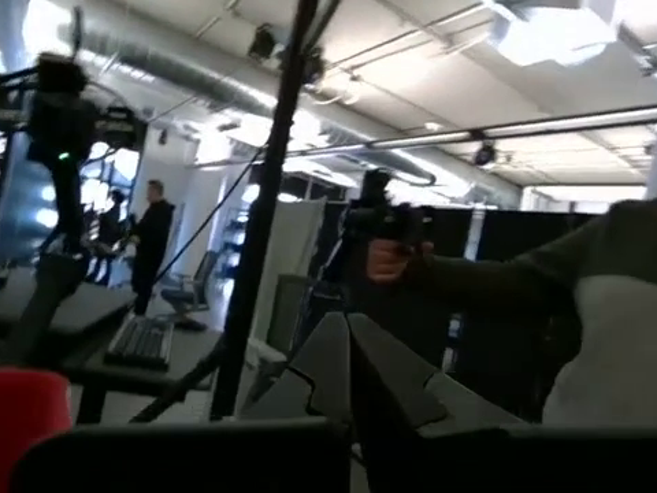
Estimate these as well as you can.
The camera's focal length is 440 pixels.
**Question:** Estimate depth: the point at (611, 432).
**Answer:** 37 millimeters

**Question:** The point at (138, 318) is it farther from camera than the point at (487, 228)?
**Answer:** No

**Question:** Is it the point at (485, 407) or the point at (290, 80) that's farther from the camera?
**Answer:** The point at (290, 80)

